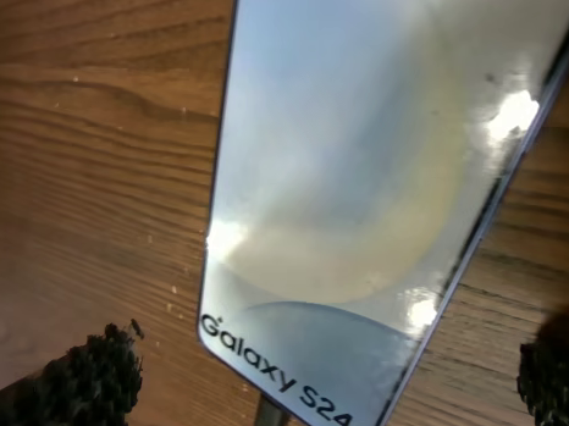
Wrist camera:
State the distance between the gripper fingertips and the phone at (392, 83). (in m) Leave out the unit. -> 0.063
